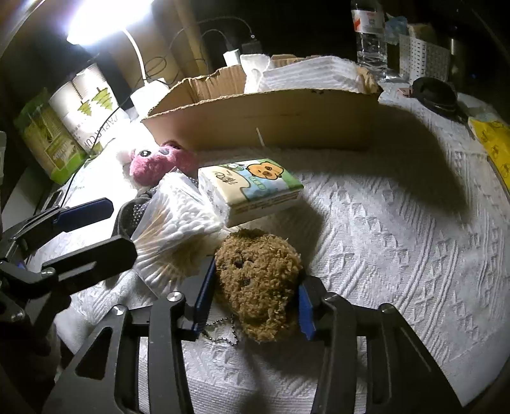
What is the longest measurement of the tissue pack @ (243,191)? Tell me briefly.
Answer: My estimate is 2.7 inches.
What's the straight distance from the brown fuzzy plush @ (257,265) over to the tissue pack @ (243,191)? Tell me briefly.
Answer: Estimated: 1.8 inches.
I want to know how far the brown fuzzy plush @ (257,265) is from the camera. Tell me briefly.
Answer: Looks like 3.9 inches.
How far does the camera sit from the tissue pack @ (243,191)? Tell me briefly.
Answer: Somewhere near 4.6 inches.
